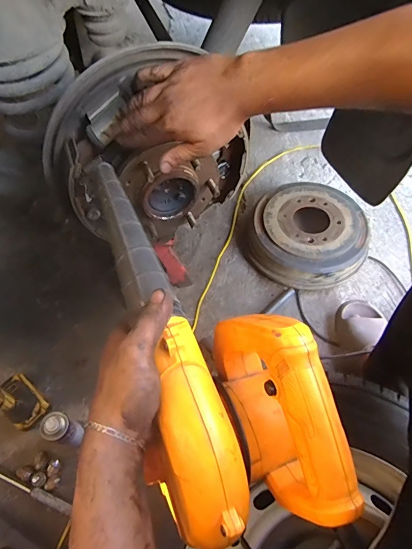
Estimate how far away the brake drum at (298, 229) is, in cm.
95.4
